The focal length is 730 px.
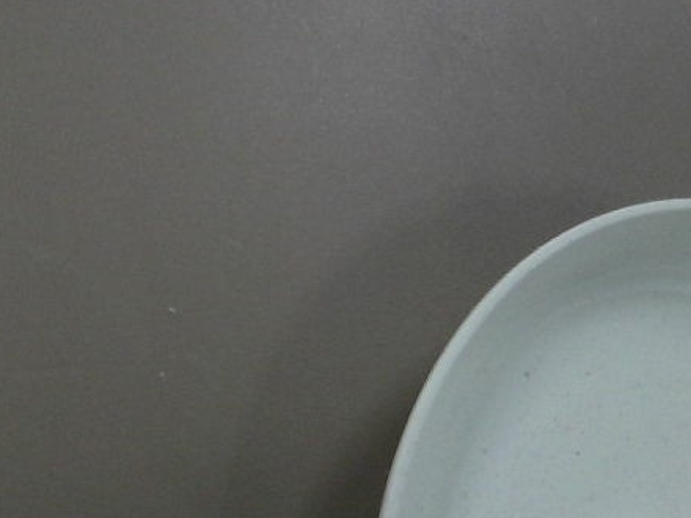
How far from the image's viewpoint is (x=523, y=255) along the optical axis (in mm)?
212

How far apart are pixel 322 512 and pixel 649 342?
9.9cm

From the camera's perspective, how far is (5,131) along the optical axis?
6.76 inches

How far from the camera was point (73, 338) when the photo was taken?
0.17 metres

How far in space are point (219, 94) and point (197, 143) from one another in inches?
0.61

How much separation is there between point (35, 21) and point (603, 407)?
0.578ft

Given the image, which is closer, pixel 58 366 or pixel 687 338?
pixel 58 366

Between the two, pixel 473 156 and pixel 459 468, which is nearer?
pixel 459 468

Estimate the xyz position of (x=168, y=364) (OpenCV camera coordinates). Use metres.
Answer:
(-0.042, 0.025, 0.171)

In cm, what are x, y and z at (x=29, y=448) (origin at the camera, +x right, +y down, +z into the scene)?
(-6.9, 4.1, 15.7)

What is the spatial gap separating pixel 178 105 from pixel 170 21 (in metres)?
0.02

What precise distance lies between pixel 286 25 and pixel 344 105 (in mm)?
28

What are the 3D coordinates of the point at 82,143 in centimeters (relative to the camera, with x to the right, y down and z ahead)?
(-6.4, -2.8, 17.7)

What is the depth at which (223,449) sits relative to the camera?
171 mm

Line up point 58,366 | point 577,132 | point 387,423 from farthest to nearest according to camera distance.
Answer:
point 577,132 > point 387,423 > point 58,366

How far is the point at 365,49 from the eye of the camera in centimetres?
21.1

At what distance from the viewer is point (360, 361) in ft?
0.61

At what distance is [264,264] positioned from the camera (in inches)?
7.28

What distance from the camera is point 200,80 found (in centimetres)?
19.1

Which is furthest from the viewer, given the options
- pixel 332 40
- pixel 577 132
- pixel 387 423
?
pixel 577 132

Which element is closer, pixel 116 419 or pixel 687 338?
pixel 116 419

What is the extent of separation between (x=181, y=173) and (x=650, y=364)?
135mm

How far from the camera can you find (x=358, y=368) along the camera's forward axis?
0.612 ft
